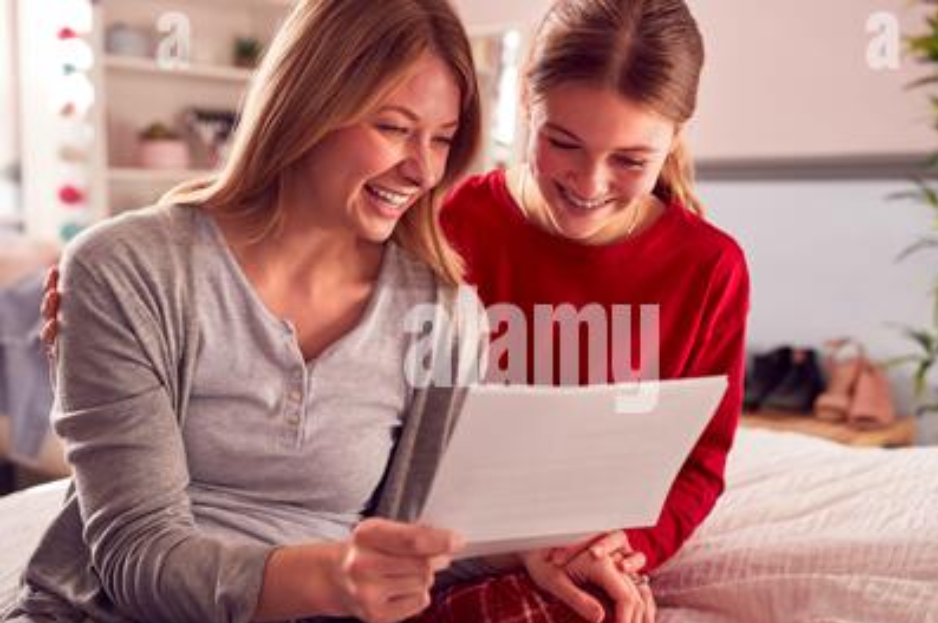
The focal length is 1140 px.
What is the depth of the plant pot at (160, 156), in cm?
374.2
